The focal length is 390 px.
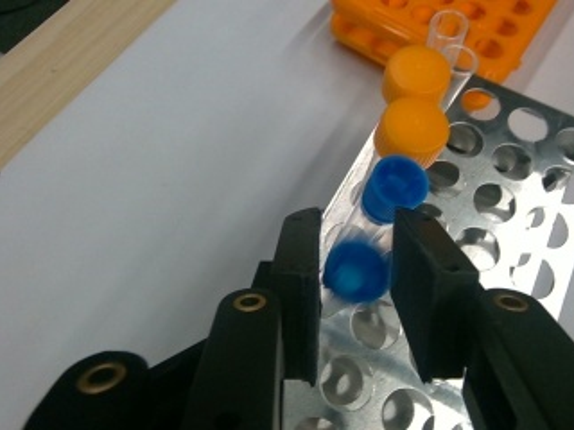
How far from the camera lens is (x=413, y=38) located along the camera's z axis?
0.754ft

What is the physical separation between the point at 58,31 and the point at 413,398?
37.8 cm

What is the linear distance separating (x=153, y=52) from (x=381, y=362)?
26.8cm

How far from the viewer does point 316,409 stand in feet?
0.437

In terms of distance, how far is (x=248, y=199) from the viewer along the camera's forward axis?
0.247 m

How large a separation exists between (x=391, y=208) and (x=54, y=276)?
216 millimetres

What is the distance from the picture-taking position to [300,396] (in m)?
0.135

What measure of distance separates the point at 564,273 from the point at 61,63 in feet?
1.209

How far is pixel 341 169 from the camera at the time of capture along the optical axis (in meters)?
0.252

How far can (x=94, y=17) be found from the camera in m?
0.342

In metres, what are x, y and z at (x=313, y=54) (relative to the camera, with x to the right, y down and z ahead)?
(0.020, -0.119, 0.289)

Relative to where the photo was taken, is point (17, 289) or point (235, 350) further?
point (17, 289)

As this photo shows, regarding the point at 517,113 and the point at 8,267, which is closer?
the point at 517,113

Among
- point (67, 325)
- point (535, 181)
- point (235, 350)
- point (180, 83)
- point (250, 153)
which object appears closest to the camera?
point (235, 350)

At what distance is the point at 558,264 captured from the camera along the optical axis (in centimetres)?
14.8

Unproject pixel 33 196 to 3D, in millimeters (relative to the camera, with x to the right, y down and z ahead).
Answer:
(-156, -12, 255)

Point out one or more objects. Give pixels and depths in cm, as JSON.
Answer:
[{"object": "blurred blue-capped tube", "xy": [356, 271], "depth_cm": 9.2}]

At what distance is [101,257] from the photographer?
0.238 meters
